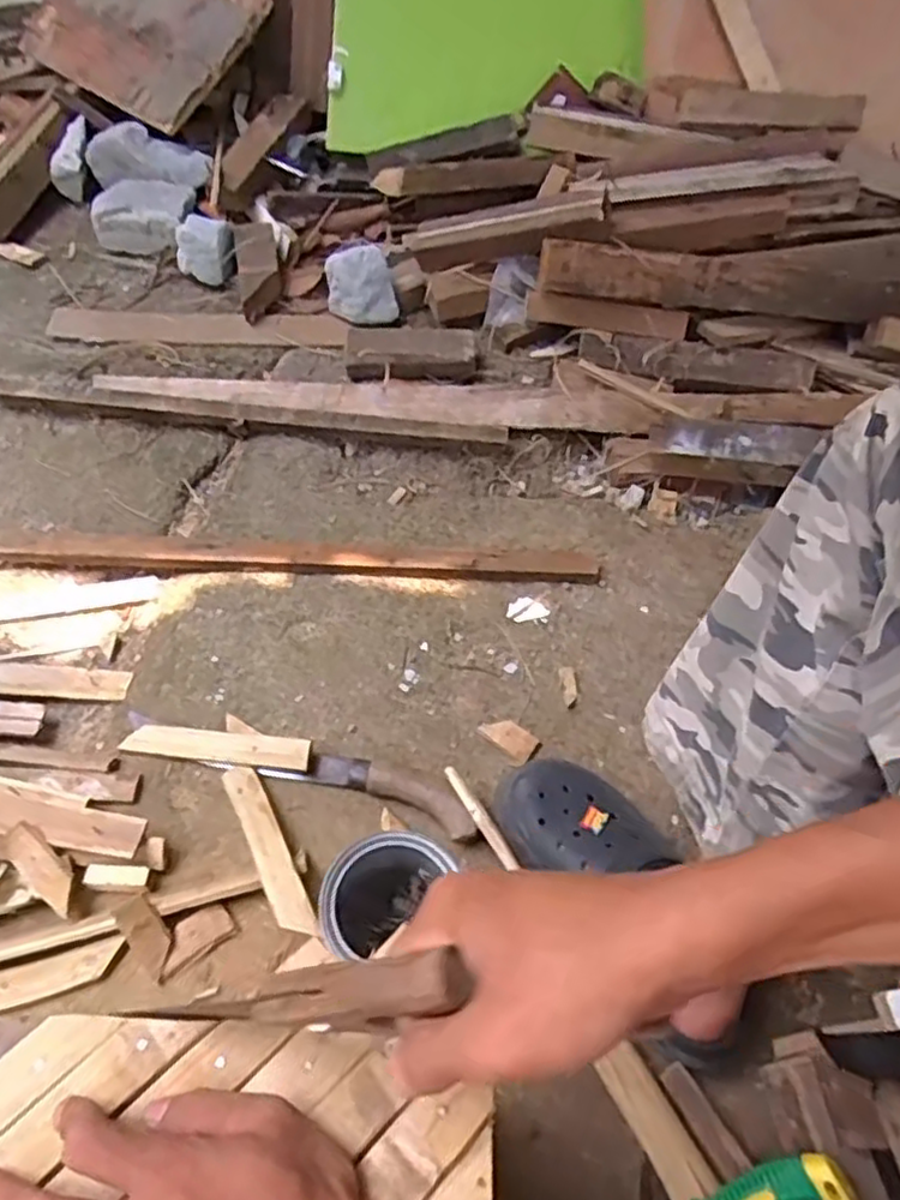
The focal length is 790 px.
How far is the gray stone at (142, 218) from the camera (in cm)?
119.4
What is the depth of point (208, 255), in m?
1.127
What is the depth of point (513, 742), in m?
0.778
